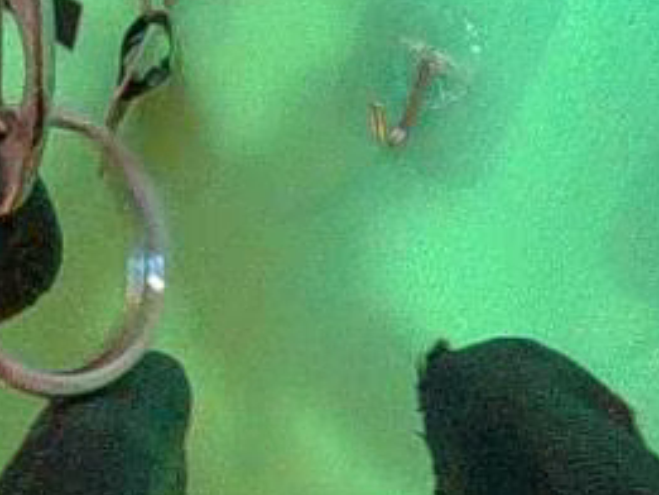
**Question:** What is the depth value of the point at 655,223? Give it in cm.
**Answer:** 22.8 cm

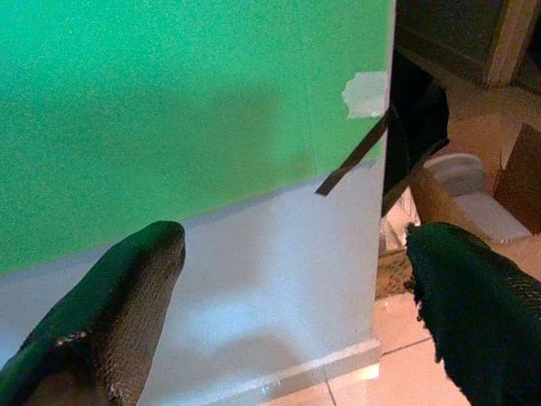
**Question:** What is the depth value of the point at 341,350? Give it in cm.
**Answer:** 71.1 cm

